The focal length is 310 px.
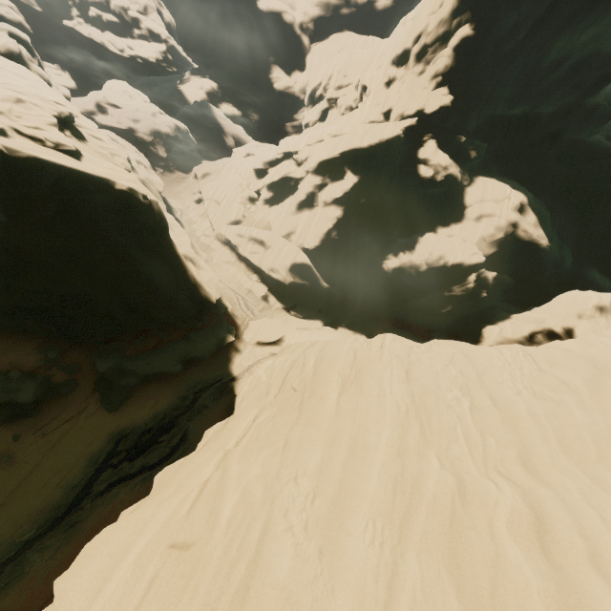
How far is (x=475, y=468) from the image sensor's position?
889 cm

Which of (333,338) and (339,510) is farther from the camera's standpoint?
(333,338)

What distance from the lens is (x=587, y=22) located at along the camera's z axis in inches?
1136

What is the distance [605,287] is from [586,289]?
1756mm

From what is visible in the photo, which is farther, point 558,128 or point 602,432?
point 558,128

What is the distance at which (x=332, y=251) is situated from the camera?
108 feet

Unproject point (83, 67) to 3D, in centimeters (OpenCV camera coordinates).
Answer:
(-4362, -4681, 6003)

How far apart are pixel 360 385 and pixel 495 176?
111ft

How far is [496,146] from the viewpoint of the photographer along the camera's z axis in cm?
3666

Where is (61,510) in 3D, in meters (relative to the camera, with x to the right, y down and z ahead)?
(-11.17, 9.38, 13.99)

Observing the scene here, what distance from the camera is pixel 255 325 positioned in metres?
27.9

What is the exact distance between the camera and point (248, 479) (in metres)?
8.63

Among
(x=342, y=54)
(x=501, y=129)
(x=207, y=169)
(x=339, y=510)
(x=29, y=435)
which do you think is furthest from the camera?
(x=342, y=54)

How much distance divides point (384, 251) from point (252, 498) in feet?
91.6

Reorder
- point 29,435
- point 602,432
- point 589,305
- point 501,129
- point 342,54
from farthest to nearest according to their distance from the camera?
1. point 342,54
2. point 501,129
3. point 589,305
4. point 29,435
5. point 602,432

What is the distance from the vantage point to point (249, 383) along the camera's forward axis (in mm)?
21406

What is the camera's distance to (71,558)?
12.7 meters

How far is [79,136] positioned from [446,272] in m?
31.1

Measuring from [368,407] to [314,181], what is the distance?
91.6 feet

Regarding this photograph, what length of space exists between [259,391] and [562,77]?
4524 cm

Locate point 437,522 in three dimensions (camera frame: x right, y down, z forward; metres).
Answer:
(3.32, 5.46, 7.68)

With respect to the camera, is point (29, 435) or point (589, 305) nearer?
point (29, 435)

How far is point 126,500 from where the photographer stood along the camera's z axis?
580 inches
